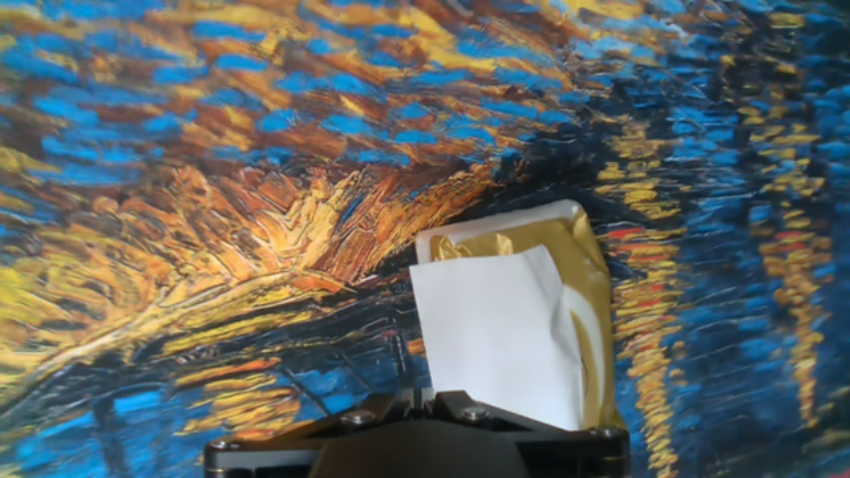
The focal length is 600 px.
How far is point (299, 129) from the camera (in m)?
0.308
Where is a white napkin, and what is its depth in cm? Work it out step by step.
Location: (492, 299)
Edge pixels: (428, 358), (576, 334)
Span in pixels = √((576 - 428)² + (358 - 334)²) = 150 px
True span ≈ 7.4 cm
Distance = focal length · true span / span in pixels = 600 · 7.4 / 150 = 29.6 cm
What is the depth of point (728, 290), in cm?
41.7
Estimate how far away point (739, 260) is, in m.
0.421
